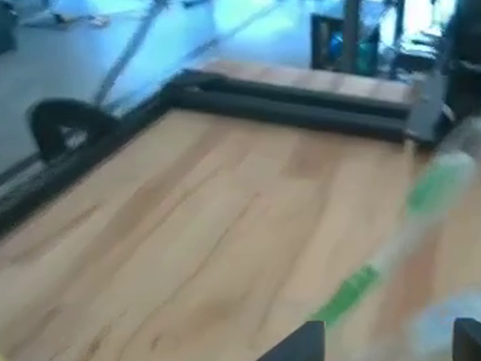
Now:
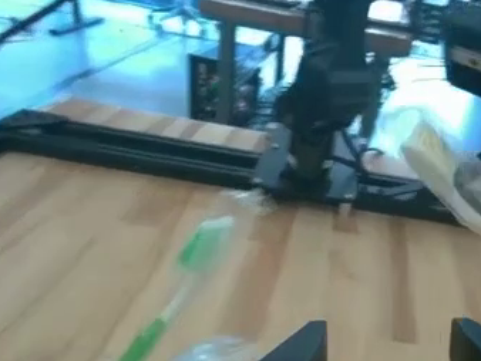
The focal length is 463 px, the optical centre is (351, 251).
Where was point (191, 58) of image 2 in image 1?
[313, 19]
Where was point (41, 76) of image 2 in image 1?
[178, 46]
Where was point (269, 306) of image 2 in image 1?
[436, 263]
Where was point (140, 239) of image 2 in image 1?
[300, 191]
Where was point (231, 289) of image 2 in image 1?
[394, 243]
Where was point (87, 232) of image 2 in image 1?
[251, 184]
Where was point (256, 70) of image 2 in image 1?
[376, 26]
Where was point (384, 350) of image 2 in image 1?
out of view
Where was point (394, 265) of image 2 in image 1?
out of view
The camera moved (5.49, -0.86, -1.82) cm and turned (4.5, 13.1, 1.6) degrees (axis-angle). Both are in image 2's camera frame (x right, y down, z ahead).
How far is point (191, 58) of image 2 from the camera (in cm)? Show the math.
Match in image 1: (313, 19)
Lens distortion: small
With the camera's turn undone = (313, 19) rotated by (-4.5, -13.1, -1.6) degrees = (200, 56)
Shift in x = 200 - 191 = 9 px, too small to triangulate
Depth: about 225.3 cm
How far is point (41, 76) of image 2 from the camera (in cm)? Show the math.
Match in image 1: (178, 46)
Lens distortion: small
With the camera's turn undone = (178, 46) rotated by (-4.5, -13.1, -1.6) degrees = (46, 73)
Shift in x = 46 - 41 = 5 px, too small to triangulate
Depth: about 286.8 cm
